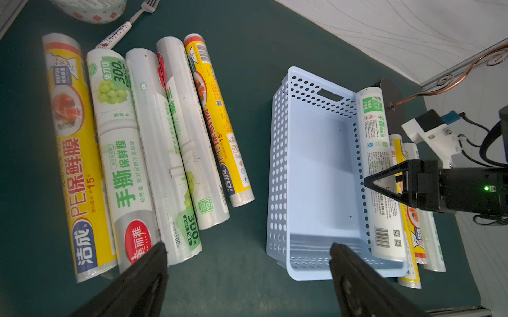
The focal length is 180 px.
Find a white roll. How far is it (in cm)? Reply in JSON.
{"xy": [178, 231], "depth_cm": 22.6}
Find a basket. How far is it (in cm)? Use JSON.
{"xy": [318, 214], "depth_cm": 37.0}
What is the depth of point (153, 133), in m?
0.25
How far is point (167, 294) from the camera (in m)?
0.25
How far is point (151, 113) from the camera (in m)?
0.26
